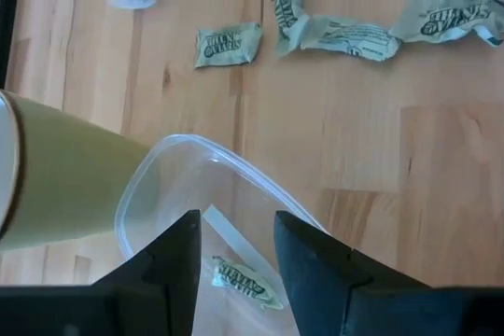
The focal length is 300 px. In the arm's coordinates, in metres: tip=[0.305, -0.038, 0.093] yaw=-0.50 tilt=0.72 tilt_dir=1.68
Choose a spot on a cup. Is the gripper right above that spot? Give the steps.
Cup: pixel (35, 169)
Going straight down, the gripper lands at: (294, 230)
Error right in the image ~ -0.105 m
Error up in the image ~ 0.029 m
Image right, in the arm's axes = (cos(yaw), sin(yaw)) = (cos(-0.50), sin(-0.50)) = (0.878, -0.479)
Image up, in the arm's axes = (-sin(yaw), cos(yaw)) = (0.479, 0.878)
Move = error right * image right + error up * image up = -0.105 * (0.878, -0.479) + 0.029 * (0.479, 0.878) = (-0.078, 0.076) m
New position = tip + move = (0.305, -0.038) + (-0.078, 0.076) = (0.227, 0.038) m
Distance to move = sqrt((-0.078)**2 + 0.076**2) = 0.109 m
Lined up (within 0.02 m)? 0.109 >= 0.02, so no
